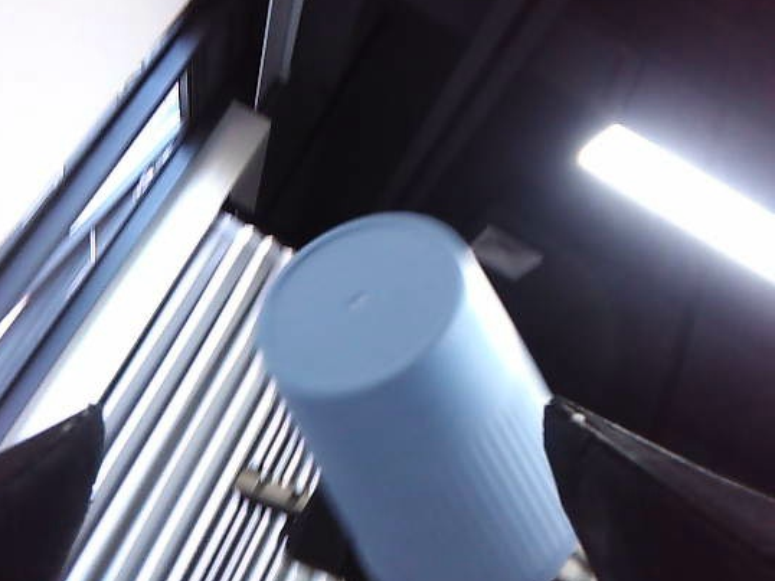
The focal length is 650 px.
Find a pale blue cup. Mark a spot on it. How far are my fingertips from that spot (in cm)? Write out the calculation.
Where the fingertips would meet: pixel (324, 422), depth ~ 13.3 cm
Pale blue cup: pixel (411, 384), depth ~ 15.5 cm
Forward = object depth - fingertip depth = 15.5 - 13.3 = 2.2 cm
Right of the fingertips ~ 2.1 cm
Down from the fingertips ~ -0.5 cm
Straight-line distance = sqrt(forward**2 + right**2 + down**2) = sqrt(2.2**2 + 2.1**2 + (-0.5)**2) = 3.1 cm
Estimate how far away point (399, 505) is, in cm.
17.2
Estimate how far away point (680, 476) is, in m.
0.096
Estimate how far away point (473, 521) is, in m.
0.171
